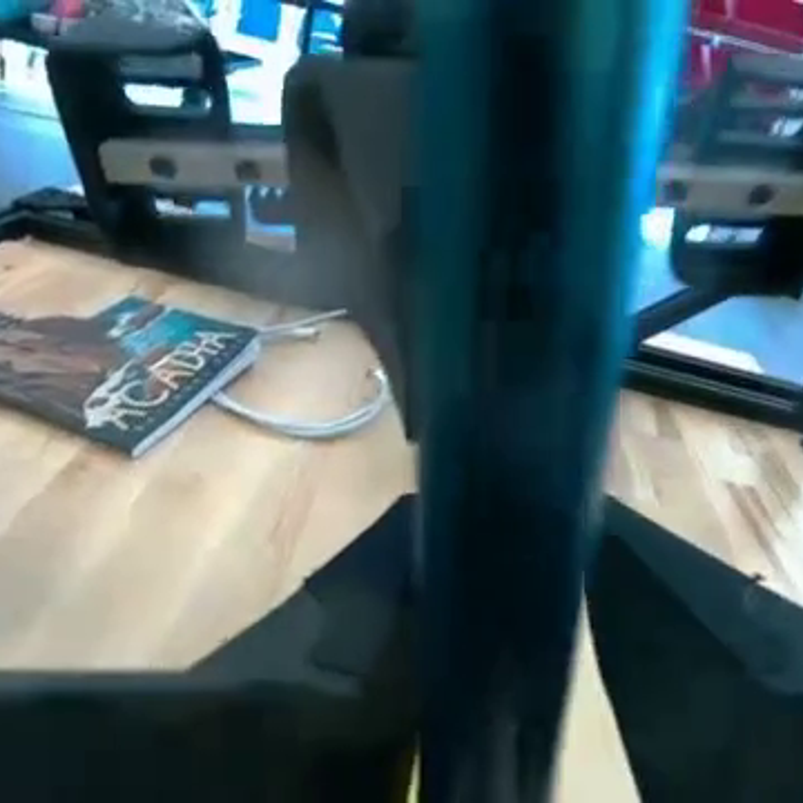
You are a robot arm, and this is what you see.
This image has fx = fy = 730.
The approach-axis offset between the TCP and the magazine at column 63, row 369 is 33 cm.
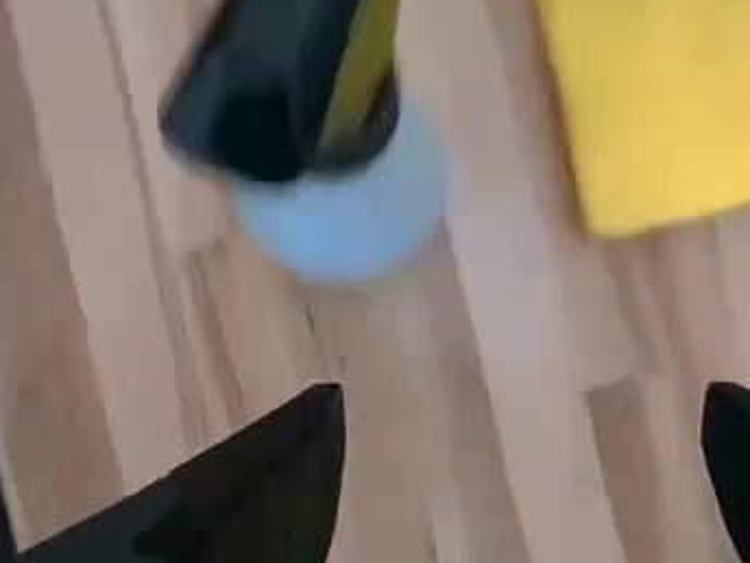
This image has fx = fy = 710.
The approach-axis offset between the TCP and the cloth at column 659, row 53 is 26 cm.
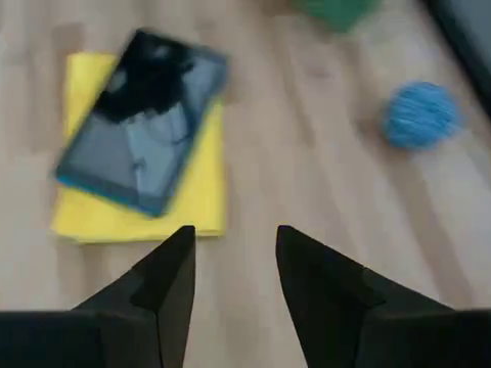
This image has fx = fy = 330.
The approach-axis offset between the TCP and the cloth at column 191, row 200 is 18 cm.
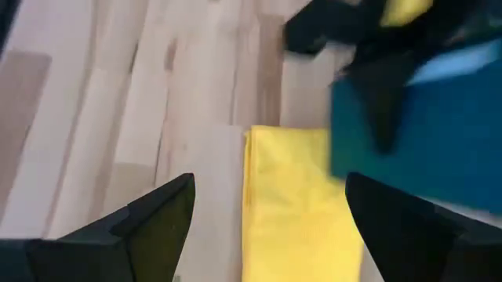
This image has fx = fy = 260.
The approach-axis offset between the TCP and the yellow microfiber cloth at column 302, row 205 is 13 cm.
